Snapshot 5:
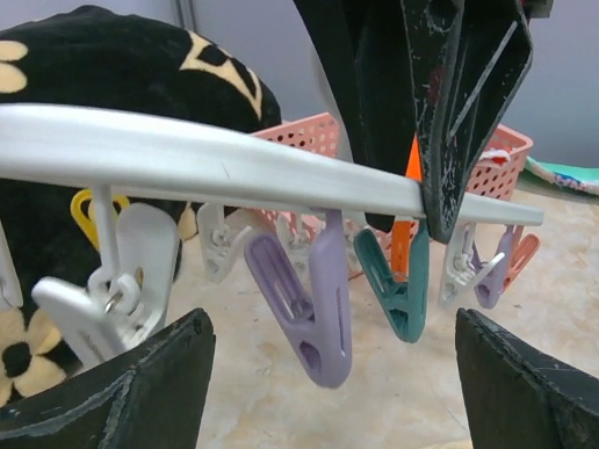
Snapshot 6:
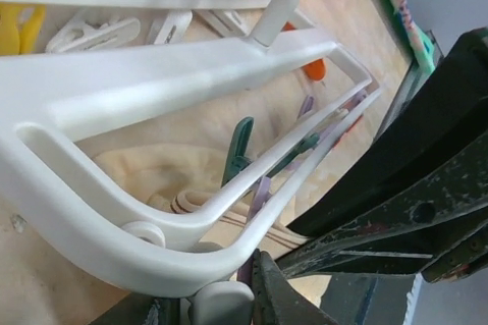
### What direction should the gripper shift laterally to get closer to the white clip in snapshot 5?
right

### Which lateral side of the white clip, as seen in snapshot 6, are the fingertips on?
right

